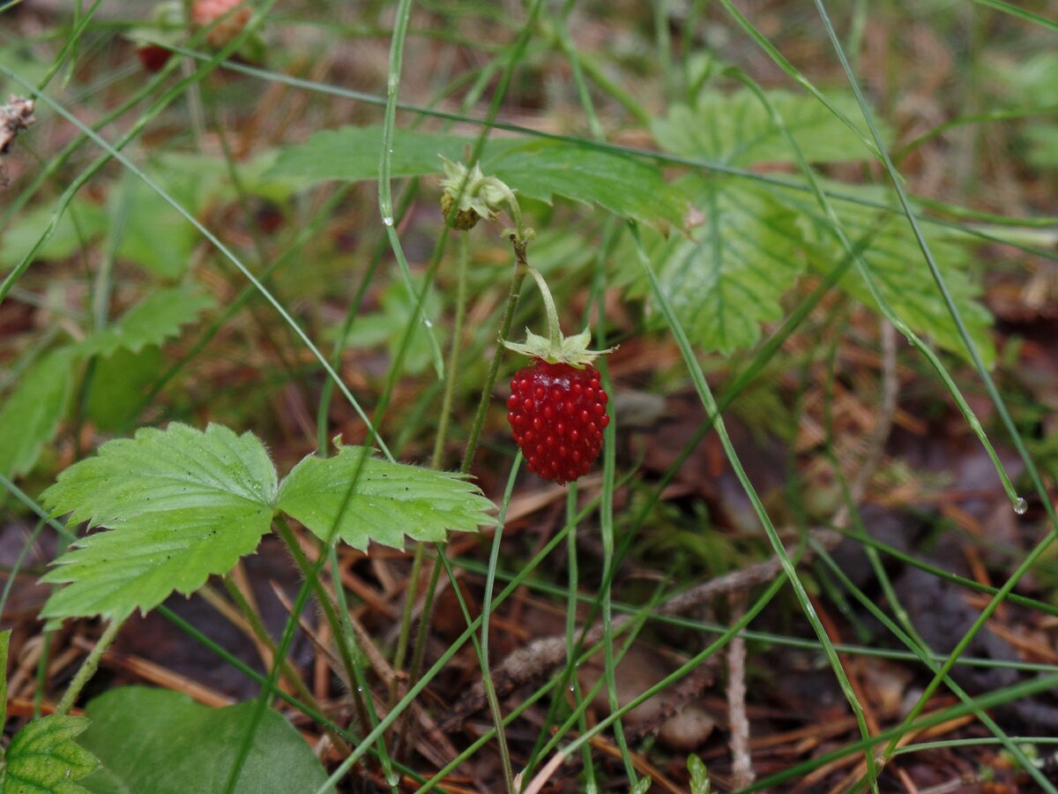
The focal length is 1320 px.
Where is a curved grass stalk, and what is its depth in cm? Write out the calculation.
Position in the image: (750, 489)
Endpoints: (631, 227), (873, 768)
Size in the image = √((873 - 631)² + (768 - 227)²) = 593 px
True size ≈ 6.1 cm
Depth = focal length · true size / size in the image = 1320 · 6.1 / 593 = 13.6 cm
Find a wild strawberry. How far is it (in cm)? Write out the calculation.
Position in the image: (556, 399)
Endpoints: (535, 270), (562, 482)
Size in the image = √((562 - 535)² + (482 - 270)²) = 214 px
True size ≈ 2.2 cm
Depth = focal length · true size / size in the image = 1320 · 2.2 / 214 = 13.6 cm
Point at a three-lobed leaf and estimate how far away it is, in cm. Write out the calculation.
Position in the image: (226, 512)
Endpoints: (54, 512), (470, 483)
Size in the image = √((470 - 54)² + (512 - 483)²) = 417 px
True size ≈ 4.2 cm
Depth = focal length · true size / size in the image = 1320 · 4.2 / 417 = 13.3 cm
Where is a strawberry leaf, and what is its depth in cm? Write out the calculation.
Position in the image: (497, 161)
Endpoints: (287, 148), (681, 199)
Size in the image = √((681 - 287)² + (199 - 148)²) = 397 px
True size ≈ 4.9 cm
Depth = focal length · true size / size in the image = 1320 · 4.9 / 397 = 16.3 cm
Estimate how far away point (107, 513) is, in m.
0.133
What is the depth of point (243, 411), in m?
0.212
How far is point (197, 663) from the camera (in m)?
0.169
